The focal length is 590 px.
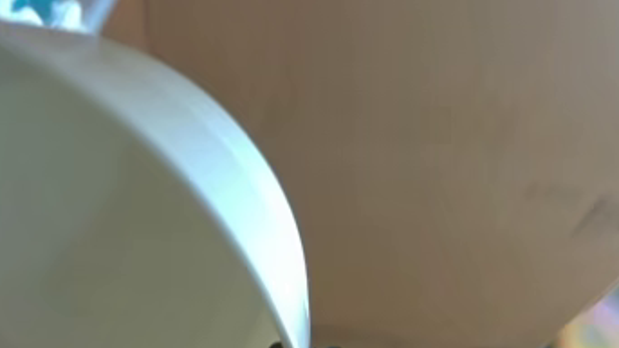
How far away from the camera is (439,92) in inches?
27.91

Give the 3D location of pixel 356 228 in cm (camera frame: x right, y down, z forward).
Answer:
(7.7, 8.9, 97.3)

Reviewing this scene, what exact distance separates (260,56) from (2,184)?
59.5 centimetres

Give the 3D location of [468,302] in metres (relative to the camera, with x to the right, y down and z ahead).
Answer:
(0.306, 0.246, 1.137)

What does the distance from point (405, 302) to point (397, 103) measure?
55.5 centimetres

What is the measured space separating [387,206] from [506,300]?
1.242ft

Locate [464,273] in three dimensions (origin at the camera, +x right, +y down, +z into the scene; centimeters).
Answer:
(27.8, 17.7, 105.6)

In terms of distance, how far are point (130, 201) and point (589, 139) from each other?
747mm

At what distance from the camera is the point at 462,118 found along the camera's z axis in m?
0.739

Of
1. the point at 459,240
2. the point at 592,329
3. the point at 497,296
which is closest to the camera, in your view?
the point at 459,240

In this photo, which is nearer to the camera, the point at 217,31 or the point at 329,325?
the point at 217,31

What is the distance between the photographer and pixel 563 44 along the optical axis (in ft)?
2.078

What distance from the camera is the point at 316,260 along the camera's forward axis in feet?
3.512

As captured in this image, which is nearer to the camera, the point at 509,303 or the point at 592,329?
the point at 509,303

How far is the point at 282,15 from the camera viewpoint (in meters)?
0.641

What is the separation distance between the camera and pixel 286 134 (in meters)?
0.802

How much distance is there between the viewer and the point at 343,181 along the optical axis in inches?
34.46

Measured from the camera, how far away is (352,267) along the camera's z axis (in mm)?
1081

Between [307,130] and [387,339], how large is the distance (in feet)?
2.330

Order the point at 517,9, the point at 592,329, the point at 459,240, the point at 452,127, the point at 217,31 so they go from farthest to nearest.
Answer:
the point at 592,329, the point at 459,240, the point at 452,127, the point at 217,31, the point at 517,9

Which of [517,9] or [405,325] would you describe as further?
[405,325]

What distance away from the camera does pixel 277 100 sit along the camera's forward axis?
75.1 centimetres
